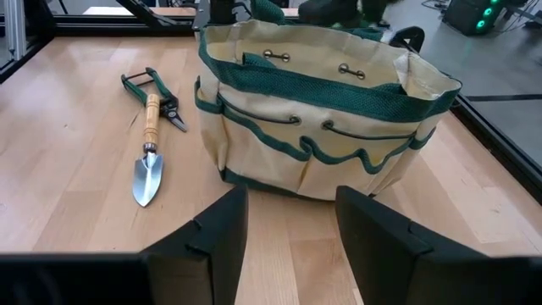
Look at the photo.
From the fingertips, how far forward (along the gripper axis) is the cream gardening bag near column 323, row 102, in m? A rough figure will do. About 0.10 meters along the axis.
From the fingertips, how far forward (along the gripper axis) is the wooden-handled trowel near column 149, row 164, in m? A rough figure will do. About 0.19 meters along the axis.
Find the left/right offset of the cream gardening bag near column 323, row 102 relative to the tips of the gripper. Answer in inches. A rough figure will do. My estimate is 1 inch to the right.
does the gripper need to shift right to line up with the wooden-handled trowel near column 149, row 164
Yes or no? No.
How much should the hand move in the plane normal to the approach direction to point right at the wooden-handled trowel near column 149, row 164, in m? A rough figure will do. Move 0.15 meters left and 0.07 meters down.
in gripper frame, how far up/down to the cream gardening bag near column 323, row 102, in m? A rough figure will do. Move 0.02 meters up.
